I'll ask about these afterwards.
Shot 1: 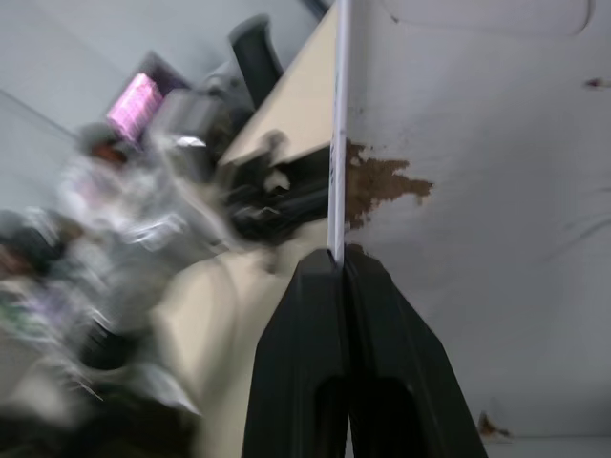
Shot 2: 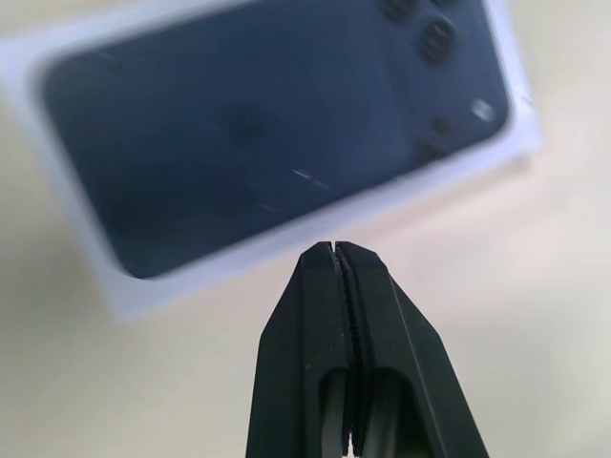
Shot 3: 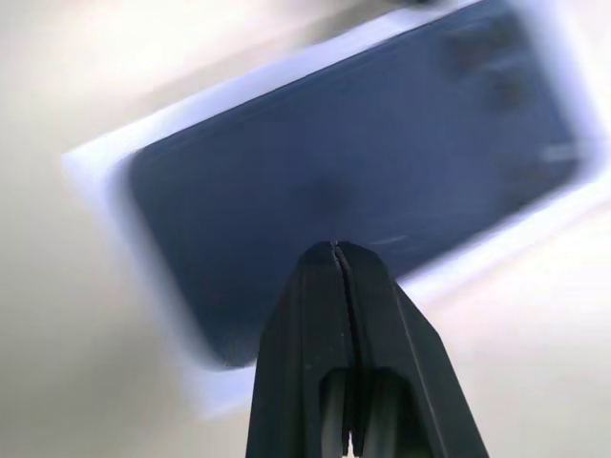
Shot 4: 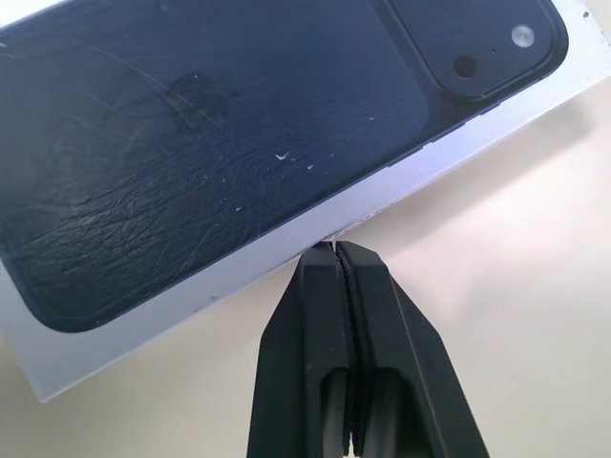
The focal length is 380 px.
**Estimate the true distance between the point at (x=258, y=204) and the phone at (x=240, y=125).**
2.1 cm

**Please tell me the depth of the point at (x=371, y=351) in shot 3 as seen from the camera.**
6.1 cm

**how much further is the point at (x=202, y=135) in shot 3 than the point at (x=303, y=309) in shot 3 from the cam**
3.3 cm

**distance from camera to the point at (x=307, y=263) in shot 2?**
7.9 cm

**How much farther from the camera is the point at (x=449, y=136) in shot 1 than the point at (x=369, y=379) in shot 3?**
6.1 cm

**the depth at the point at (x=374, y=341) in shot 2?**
6.2 cm

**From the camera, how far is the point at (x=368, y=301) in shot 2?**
6.9 cm

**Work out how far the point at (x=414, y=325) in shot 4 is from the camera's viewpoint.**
6.9 cm

